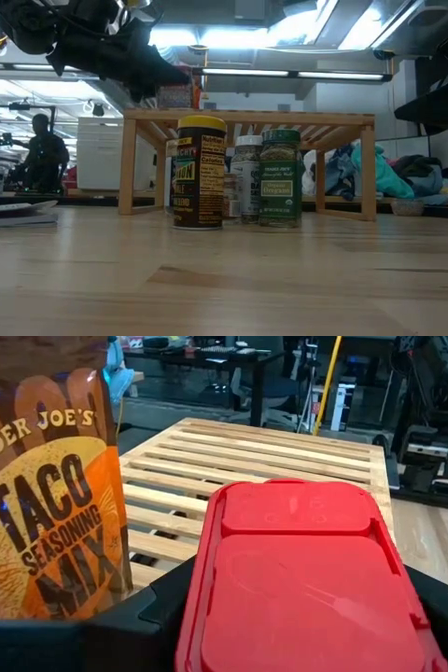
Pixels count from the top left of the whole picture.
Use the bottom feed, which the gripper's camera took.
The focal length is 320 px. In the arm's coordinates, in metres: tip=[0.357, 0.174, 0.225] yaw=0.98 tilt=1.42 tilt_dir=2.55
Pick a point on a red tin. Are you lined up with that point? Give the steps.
Red tin: at (312, 587)
Going straight down, the gripper lands at: (268, 669)
Error right in the image ≈ 0.002 m
Error up in the image ≈ -0.039 m (as if seen from straight overhead; perspective puts the point's pixel above the landing spot)
Image right, in the arm's axes = (cos(yaw), sin(yaw)) = (cos(0.98), sin(0.98)) = (0.557, 0.830)
Image up, in the arm's axes = (-sin(yaw), cos(yaw)) = (-0.830, 0.557)
Move = error right * image right + error up * image up = 0.002 * (0.557, 0.830) + (-0.039) * (-0.830, 0.557) = (0.033, -0.020) m
Goal = tip + move = (0.357, 0.174) + (0.033, -0.020) = (0.390, 0.154) m
Distance to move = sqrt(0.033^2 + (-0.020)^2) = 0.039 m
Lined up (within 0.02 m)? 0.039 >= 0.02, so no
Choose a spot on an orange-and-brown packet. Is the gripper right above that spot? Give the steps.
Orange-and-brown packet: at (22, 481)
Going straight down, the gripper lands at: (268, 669)
Error right in the image ≈ -0.079 m
Error up in the image ≈ 0.000 m
Image right, in the arm's axes = (cos(yaw), sin(yaw)) = (cos(0.98), sin(0.98)) = (0.557, 0.830)
Image up, in the arm's axes = (-sin(yaw), cos(yaw)) = (-0.830, 0.557)
Move = error right * image right + error up * image up = -0.079 * (0.557, 0.830) + 0.000 * (-0.830, 0.557) = (-0.044, -0.066) m
Goal = tip + move = (0.357, 0.174) + (-0.044, -0.066) = (0.313, 0.108) m
Distance to move = sqrt((-0.044)^2 + (-0.066)^2) = 0.079 m
Lined up (within 0.02 m)? 0.079 >= 0.02, so no
